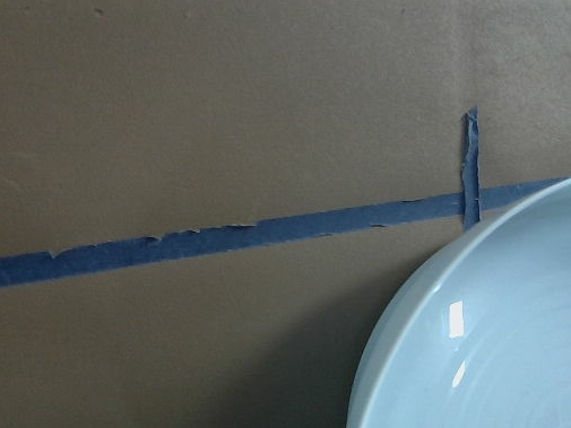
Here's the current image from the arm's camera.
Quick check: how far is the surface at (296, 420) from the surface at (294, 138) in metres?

0.108 m.

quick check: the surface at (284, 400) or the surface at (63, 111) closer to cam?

The surface at (63, 111).

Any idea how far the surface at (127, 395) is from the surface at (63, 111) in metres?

0.096 m.

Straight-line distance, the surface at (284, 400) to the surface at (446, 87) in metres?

0.139 m.

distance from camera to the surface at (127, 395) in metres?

0.182 m.

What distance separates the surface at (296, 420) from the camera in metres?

0.203 m.

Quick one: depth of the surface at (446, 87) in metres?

0.215 m.

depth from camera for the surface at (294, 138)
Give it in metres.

0.196 m.

